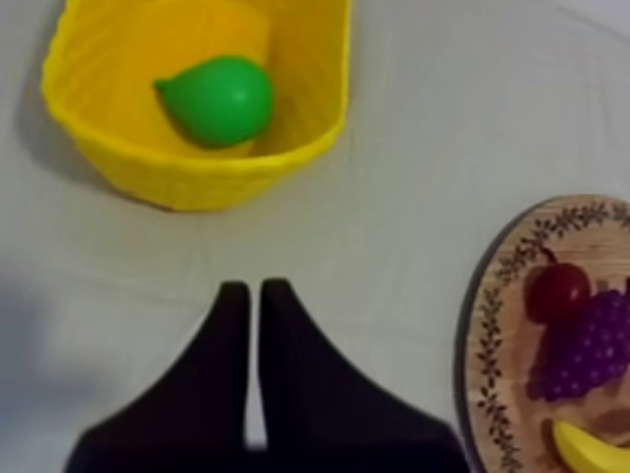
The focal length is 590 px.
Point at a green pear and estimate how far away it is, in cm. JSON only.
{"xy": [220, 99], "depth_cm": 42.7}
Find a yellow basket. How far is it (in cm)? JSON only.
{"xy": [321, 70], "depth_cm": 40.7}
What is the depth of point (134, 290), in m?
0.423
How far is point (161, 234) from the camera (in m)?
0.442
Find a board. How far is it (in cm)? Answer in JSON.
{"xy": [491, 358], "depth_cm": 42.7}
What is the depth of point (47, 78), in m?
0.345
